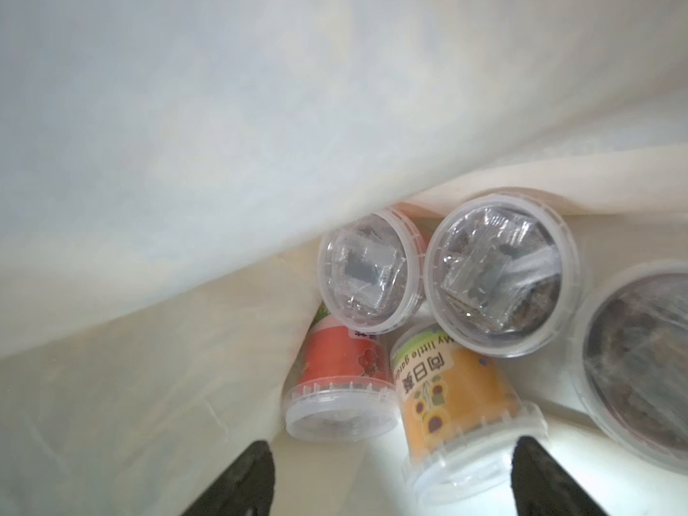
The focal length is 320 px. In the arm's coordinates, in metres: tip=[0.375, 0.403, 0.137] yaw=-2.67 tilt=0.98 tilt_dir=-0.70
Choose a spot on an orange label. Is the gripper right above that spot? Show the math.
Orange label: pixel (456, 392)
Where the gripper would land: (452, 447)
Gap right in the image ~ 0.002 m
Gap up in the image ~ 0.020 m
Image right, in the arm's axes = (cos(yaw), sin(yaw)) = (cos(-2.67), sin(-2.67)) = (-0.891, -0.454)
Image up, in the arm's axes = (-sin(yaw), cos(yaw)) = (0.454, -0.891)
Move = gap right * image right + gap up * image up = 0.002 * (-0.891, -0.454) + 0.020 * (0.454, -0.891) = (0.007, -0.019) m
New position = tip + move = (0.375, 0.403) + (0.007, -0.019) = (0.382, 0.384) m
Length of the move = sqrt(0.007**2 + (-0.019)**2) = 0.02025 m
Lined up (within 0.02 m)? 0.02025 >= 0.02, so no
